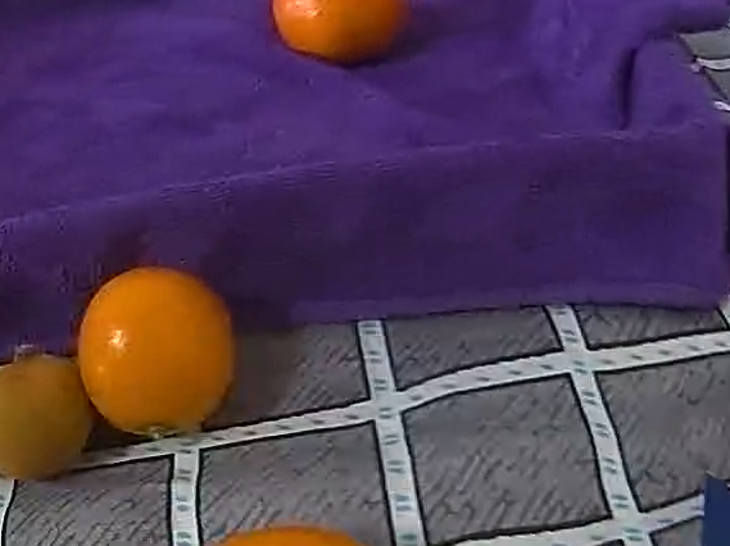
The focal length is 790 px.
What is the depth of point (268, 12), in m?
0.272
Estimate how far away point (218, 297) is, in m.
0.173
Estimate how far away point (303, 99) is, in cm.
23.1
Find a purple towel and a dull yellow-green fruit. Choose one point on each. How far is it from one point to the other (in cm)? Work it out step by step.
Purple towel: at (113, 108), depth: about 25.3 cm
Dull yellow-green fruit: at (27, 414), depth: about 15.5 cm
Offset in the image plane: about 10.1 cm
Depth offset = 25.3 - 15.5 = 9.8 cm
Total distance = sqrt(offset in the image plane^2 + depth offset^2) = sqrt(10.1^2 + 9.8^2) = 14.1 cm
